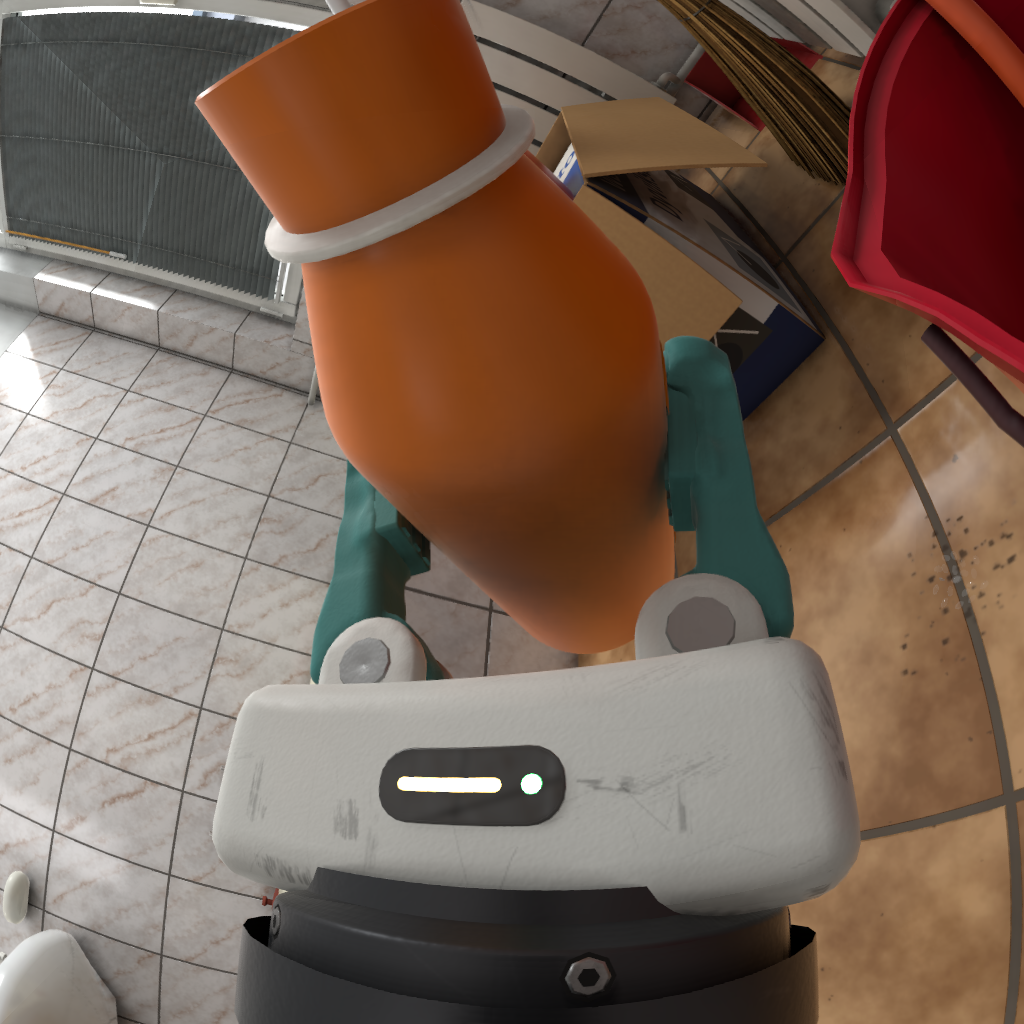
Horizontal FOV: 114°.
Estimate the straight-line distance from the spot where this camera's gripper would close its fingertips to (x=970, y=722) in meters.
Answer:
0.378

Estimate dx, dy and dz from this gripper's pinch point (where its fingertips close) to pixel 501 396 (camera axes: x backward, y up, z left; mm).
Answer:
(63, -12, 7)

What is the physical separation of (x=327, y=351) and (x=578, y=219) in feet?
0.118

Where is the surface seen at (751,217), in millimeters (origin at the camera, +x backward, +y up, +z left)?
(-648, 457, -372)

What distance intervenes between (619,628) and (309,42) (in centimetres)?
13.4

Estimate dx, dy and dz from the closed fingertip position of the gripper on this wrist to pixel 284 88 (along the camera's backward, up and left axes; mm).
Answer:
(90, 12, 25)

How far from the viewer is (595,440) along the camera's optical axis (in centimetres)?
6.5

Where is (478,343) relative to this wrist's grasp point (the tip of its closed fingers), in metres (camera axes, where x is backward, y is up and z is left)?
(0.066, -0.006, 0.010)

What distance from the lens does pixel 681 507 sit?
3.50 inches

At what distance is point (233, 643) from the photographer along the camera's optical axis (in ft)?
3.666

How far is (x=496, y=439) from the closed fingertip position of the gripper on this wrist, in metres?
0.063

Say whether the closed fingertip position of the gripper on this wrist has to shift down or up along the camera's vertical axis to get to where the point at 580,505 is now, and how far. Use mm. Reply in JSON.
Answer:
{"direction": "down", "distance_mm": 24}

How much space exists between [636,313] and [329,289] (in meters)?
0.039

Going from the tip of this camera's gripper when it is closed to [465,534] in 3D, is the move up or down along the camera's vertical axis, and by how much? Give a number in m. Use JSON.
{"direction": "down", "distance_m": 0.028}

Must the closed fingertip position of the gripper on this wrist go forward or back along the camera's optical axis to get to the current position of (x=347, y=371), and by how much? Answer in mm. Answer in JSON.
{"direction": "back", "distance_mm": 61}

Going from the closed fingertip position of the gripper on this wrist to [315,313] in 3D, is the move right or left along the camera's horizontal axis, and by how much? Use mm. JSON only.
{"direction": "left", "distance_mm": 30}

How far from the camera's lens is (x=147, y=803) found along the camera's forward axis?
820 millimetres

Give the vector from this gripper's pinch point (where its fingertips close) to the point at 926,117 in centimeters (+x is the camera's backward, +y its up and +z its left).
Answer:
(-1.9, 16.9, -19.8)

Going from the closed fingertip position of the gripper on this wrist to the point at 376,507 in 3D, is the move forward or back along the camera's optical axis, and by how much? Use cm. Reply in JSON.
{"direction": "back", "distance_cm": 1.9}

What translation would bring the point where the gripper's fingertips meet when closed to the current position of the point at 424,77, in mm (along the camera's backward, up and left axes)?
(86, 14, 14)
